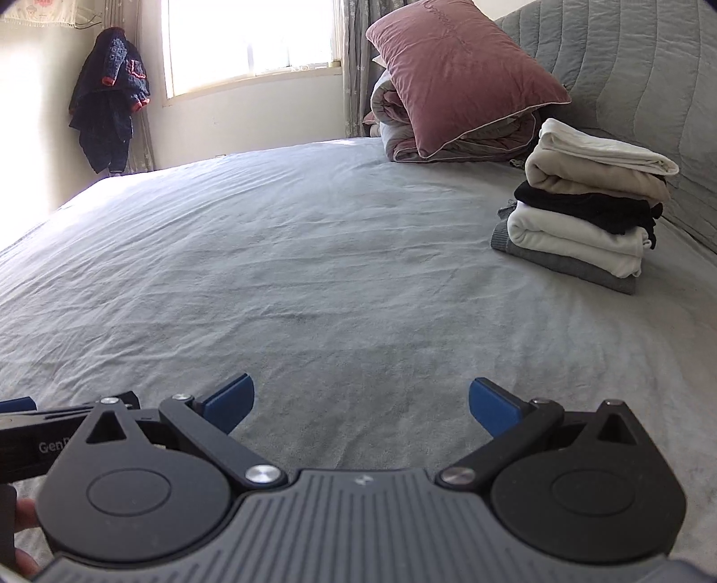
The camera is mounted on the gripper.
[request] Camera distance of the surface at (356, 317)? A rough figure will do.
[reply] 27 centimeters
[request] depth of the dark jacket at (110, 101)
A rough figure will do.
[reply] 153 centimeters
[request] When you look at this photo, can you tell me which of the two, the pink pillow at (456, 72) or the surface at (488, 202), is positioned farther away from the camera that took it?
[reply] the pink pillow at (456, 72)
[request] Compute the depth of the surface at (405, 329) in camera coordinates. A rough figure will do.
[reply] 25 centimeters
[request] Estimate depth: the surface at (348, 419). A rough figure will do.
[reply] 18 centimeters
